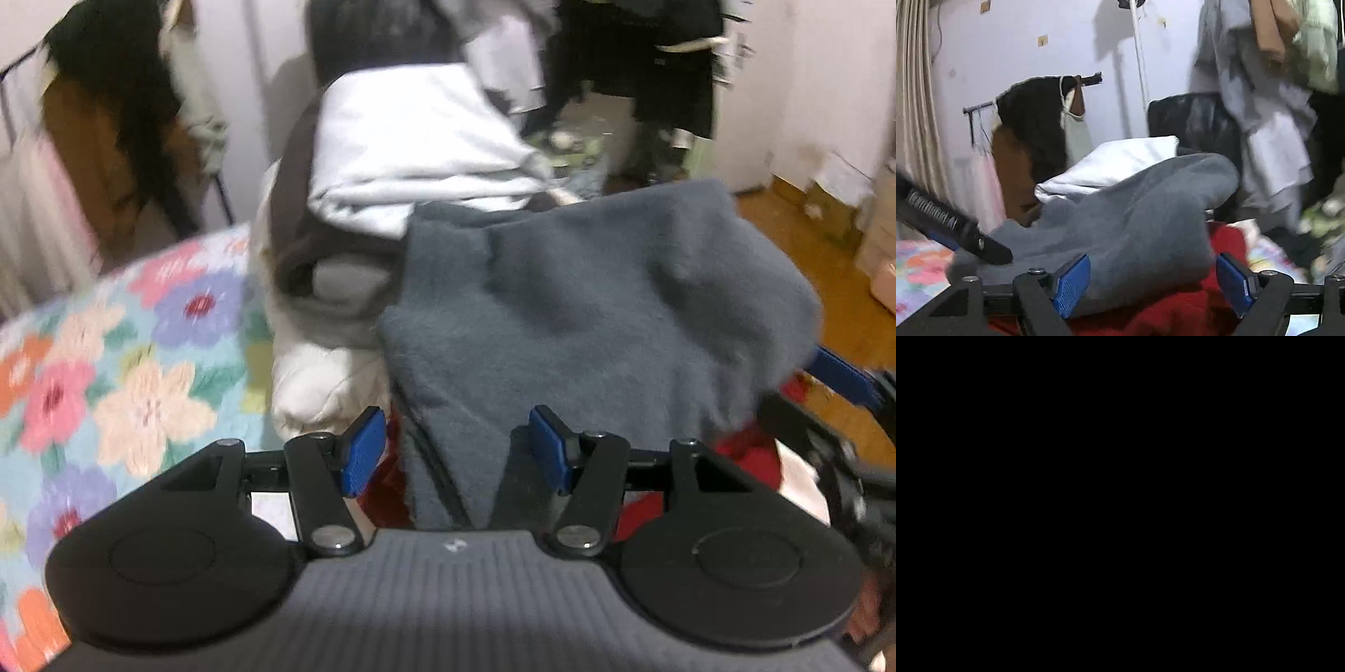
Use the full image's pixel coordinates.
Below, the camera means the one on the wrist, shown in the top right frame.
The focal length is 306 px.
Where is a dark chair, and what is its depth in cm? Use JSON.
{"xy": [1191, 118], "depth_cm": 105.7}
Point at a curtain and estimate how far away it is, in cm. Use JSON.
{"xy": [912, 98], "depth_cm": 127.8}
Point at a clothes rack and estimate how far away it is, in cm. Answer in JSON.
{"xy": [1314, 41], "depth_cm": 85.0}
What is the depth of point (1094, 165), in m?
0.452
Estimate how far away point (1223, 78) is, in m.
1.005
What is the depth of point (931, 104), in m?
1.415
